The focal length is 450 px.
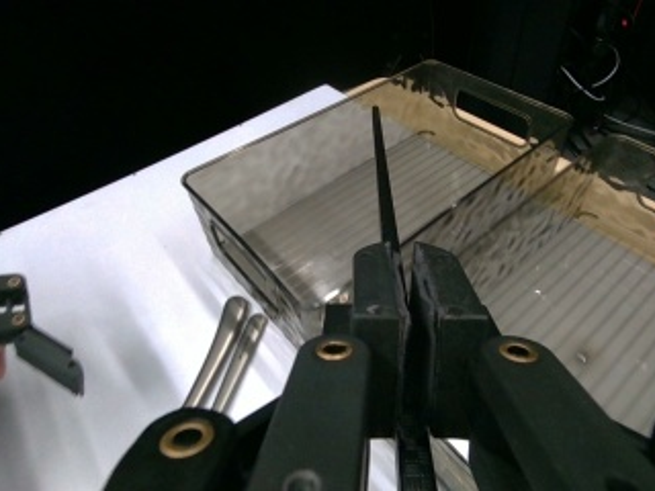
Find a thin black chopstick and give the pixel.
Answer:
(381, 189)

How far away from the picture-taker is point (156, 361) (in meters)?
0.311

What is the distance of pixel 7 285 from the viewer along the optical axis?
245 mm

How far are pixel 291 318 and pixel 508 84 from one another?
4.158 ft

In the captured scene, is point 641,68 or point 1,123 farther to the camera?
point 641,68

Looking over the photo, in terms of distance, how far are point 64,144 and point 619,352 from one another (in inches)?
30.99

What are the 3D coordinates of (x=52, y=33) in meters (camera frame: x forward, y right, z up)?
(0.656, -0.391, 0.302)

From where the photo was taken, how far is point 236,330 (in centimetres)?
31.6

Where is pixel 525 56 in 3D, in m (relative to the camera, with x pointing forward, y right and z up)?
(1.195, 0.548, 0.526)

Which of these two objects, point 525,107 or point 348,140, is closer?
point 525,107

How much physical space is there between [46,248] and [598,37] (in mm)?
1600

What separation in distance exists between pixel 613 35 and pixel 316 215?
1.535m

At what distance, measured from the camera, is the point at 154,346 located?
0.318 metres

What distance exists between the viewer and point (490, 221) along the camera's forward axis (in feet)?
1.071

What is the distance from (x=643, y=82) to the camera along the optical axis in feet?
4.735

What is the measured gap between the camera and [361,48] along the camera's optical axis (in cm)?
115.9

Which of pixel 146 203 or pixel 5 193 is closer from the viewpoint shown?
pixel 146 203

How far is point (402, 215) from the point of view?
378 mm
